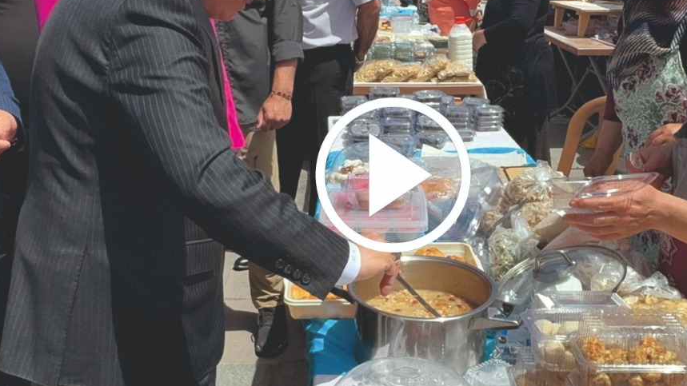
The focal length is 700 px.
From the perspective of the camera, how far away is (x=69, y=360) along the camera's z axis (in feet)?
5.02

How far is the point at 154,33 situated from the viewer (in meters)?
1.29

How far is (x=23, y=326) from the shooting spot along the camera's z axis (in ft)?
5.10

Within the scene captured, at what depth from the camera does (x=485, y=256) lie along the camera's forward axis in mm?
2222

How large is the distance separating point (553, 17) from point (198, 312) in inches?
324

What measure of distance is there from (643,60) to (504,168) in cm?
70

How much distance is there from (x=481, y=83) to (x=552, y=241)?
2743 mm

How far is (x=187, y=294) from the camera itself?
1.54 meters

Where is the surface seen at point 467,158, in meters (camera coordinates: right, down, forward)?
(0.49, -0.14, 2.72)

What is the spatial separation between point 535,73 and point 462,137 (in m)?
1.60

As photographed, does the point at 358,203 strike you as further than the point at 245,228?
Yes

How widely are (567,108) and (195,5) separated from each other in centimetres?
681

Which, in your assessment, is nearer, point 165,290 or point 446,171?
point 165,290

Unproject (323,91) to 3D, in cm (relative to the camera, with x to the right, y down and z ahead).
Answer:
(-11, -59, 411)

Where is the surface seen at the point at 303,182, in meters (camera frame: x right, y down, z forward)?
(-0.32, -0.09, 5.77)

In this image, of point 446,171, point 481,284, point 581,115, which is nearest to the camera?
point 481,284

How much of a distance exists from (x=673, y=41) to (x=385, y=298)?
1.53 metres

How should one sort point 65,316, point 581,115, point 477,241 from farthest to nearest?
point 581,115 > point 477,241 > point 65,316

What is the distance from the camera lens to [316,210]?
3168mm

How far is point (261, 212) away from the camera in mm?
1348

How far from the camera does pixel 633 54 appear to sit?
103 inches

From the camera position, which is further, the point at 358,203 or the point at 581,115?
the point at 581,115

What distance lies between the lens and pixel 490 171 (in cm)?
275
